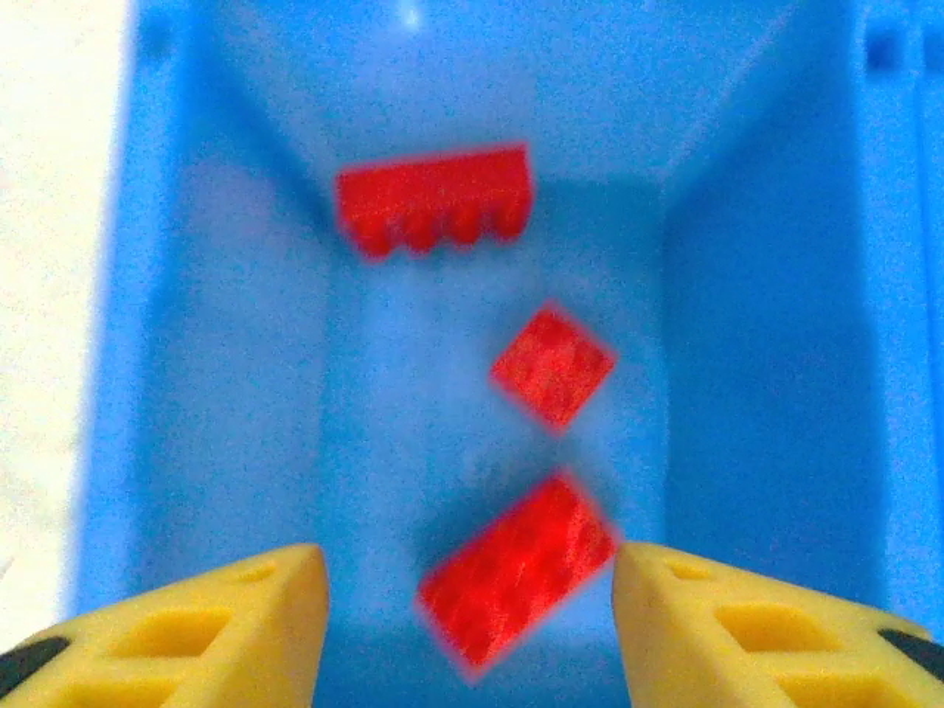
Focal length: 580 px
Question: To get my fingers lined up with the blue bin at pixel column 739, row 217, which way and how far do I move sideways (millimetres)? Positive means right.
Answer: 75

Question: To get my fingers lined up with the red lego at pixel column 546, row 546, which way and how far do I move sideways (millimetres)? Count right as positive.
Answer: 26

Question: Say whether I should move up or down, in my camera's view, to point at the blue bin.
Answer: up

Question: how far do the fingers have to go forward to get to the blue bin
Answer in millimetres.
Answer: 90

